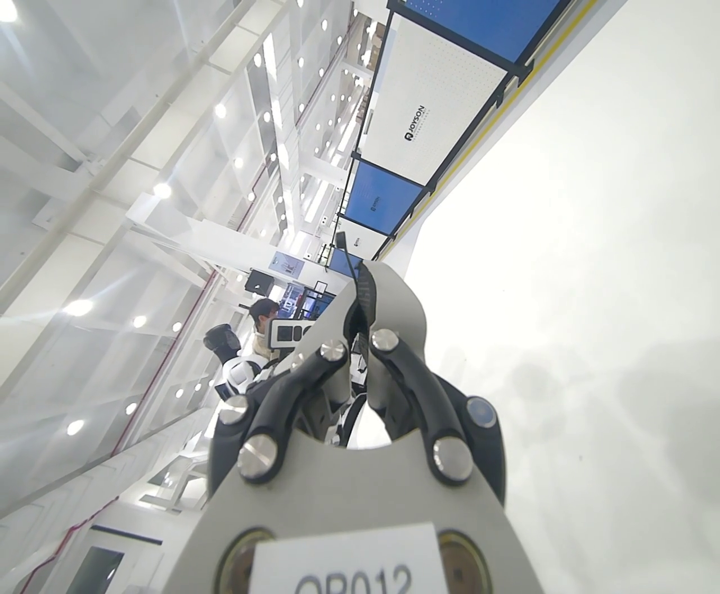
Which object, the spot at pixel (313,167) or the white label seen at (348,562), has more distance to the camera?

spot at pixel (313,167)

